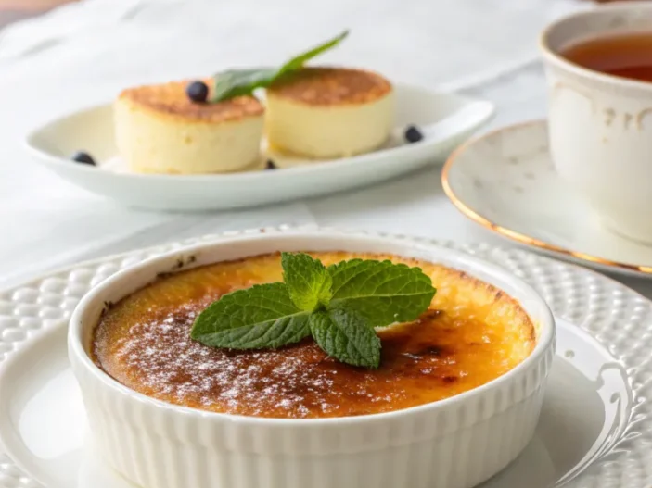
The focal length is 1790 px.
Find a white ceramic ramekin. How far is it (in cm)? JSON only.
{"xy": [312, 445], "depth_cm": 40.3}
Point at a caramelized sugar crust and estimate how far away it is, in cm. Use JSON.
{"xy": [301, 369], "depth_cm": 43.4}
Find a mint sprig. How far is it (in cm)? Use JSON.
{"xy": [318, 308], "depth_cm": 45.1}
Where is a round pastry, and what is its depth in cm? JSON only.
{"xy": [186, 131], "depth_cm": 60.6}
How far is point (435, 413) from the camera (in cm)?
41.2
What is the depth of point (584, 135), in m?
0.56
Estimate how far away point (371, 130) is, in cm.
65.1
